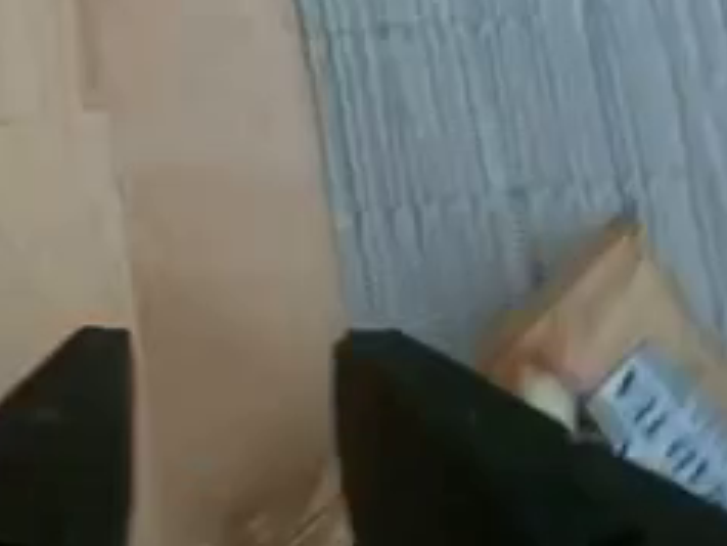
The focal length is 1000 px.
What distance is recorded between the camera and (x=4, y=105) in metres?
0.127

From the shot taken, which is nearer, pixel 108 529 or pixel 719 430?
pixel 108 529

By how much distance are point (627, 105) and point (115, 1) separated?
0.238 ft

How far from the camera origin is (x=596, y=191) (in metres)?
0.146

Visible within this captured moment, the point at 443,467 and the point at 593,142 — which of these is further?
the point at 593,142

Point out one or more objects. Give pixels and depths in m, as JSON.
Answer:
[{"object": "tan sachet", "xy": [633, 409], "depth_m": 0.145}]

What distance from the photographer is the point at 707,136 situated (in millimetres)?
150

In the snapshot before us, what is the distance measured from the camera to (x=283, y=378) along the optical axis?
5.31 inches

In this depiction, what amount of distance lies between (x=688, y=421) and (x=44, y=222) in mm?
90

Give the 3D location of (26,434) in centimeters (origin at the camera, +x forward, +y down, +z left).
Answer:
(7.3, 1.2, 2.5)

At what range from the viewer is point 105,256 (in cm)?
13.0

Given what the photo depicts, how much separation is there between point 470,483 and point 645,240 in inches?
3.11

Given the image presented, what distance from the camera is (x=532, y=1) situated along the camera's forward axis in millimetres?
145

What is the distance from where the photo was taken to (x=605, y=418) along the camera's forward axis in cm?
14.4

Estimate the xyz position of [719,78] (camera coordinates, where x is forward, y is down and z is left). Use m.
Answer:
(0.151, -0.028, -0.048)

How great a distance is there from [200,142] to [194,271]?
0.058 ft

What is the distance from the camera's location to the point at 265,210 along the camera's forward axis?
0.135 m

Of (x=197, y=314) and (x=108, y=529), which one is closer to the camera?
(x=108, y=529)
